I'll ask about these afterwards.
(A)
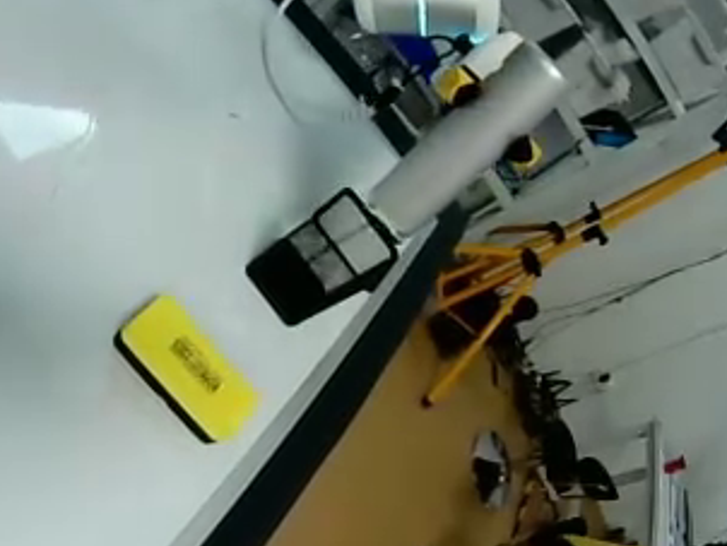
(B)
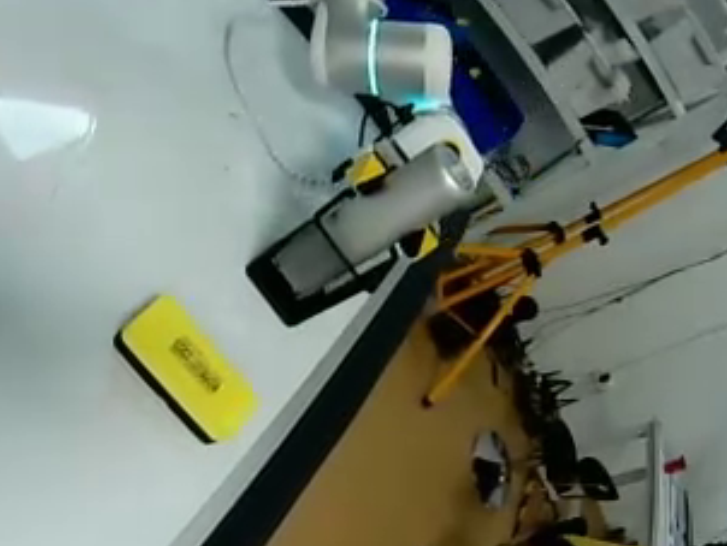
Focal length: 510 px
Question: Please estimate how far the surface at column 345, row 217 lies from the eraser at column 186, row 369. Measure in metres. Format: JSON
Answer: {"result_m": 0.17}

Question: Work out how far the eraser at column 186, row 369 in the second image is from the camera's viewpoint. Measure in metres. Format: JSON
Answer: {"result_m": 0.33}

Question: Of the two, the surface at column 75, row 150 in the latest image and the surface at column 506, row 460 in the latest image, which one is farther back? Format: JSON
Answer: {"result": "surface at column 506, row 460 in the latest image"}

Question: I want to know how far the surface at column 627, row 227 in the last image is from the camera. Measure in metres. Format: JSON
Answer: {"result_m": 2.34}

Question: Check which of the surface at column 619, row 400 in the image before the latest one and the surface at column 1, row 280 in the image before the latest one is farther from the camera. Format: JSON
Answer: {"result": "surface at column 619, row 400 in the image before the latest one"}

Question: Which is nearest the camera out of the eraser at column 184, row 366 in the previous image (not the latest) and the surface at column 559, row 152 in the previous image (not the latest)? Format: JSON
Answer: {"result": "eraser at column 184, row 366 in the previous image (not the latest)"}

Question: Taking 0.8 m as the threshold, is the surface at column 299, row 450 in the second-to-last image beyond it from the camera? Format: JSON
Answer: {"result": false}

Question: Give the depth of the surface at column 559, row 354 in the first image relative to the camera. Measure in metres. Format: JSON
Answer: {"result_m": 2.83}

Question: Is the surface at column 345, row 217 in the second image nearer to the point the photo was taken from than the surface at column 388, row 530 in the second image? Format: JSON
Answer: {"result": true}

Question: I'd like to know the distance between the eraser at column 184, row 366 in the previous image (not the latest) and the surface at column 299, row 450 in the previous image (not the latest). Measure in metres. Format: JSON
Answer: {"result_m": 0.14}

